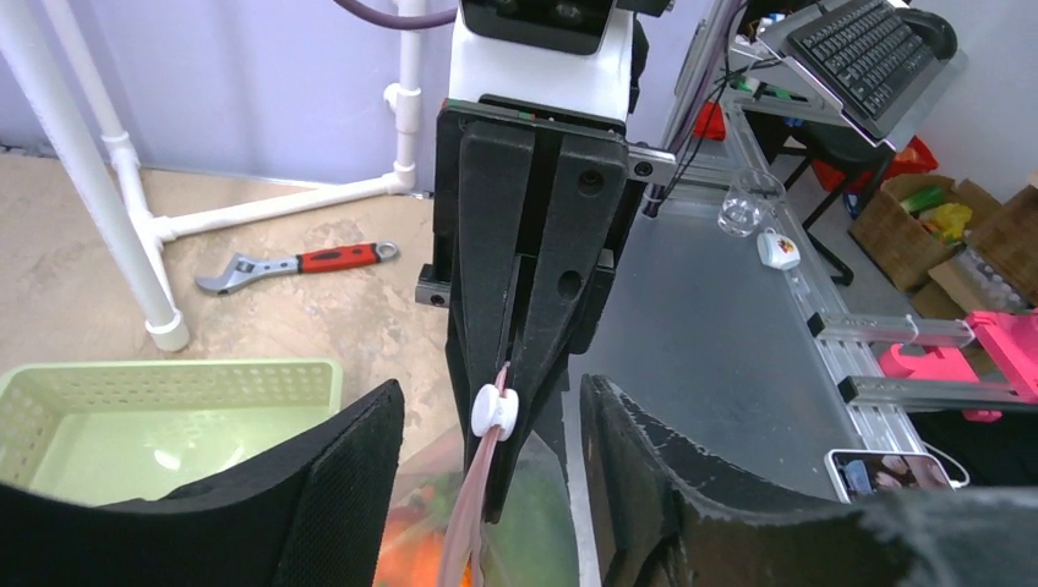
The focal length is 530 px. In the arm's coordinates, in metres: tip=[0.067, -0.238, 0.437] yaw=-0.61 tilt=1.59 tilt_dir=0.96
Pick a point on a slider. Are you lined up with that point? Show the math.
Slider: pixel (495, 412)
Going straight down, the gripper lands at: (493, 411)
Error right in the image ≈ 0.000 m
Error up in the image ≈ 0.000 m
Image right, in the arm's axes = (cos(yaw), sin(yaw)) = (cos(-0.61), sin(-0.61)) = (0.820, -0.573)
Image up, in the arm's axes = (-sin(yaw), cos(yaw)) = (0.573, 0.820)
Move = error right * image right + error up * image up = 0.000 * (0.820, -0.573) + 0.000 * (0.573, 0.820) = (0.000, 0.000) m
Goal = tip + move = (0.067, -0.238) + (0.000, 0.000) = (0.067, -0.238) m
Length of the move = sqrt(0.000^2 + 0.000^2) = 0.000 m
Lined up (within 0.02 m)? 0.000 < 0.02, so yes
